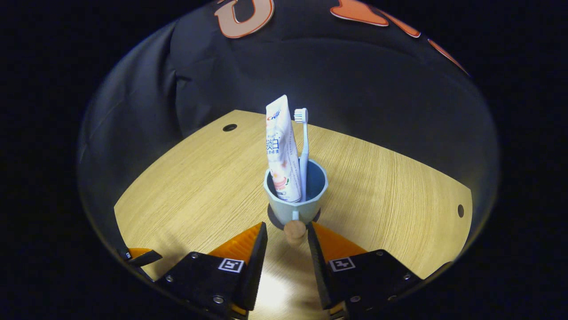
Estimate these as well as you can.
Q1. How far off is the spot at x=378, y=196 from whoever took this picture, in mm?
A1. 233 mm

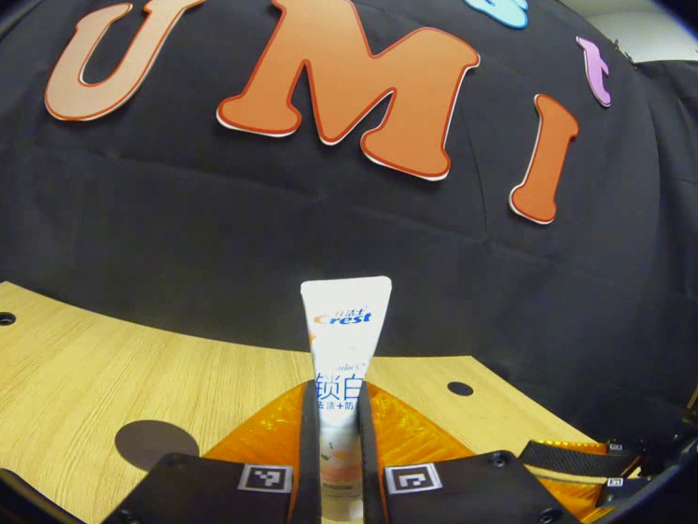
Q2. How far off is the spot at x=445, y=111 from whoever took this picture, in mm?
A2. 439 mm

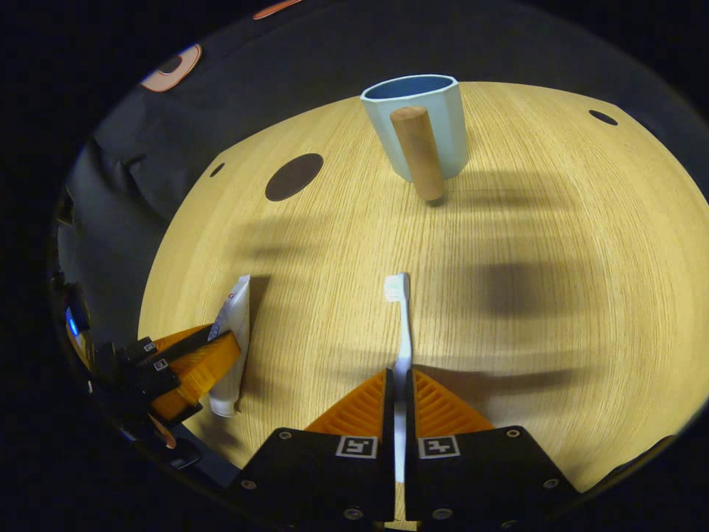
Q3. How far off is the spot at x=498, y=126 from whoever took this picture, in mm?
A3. 206 mm

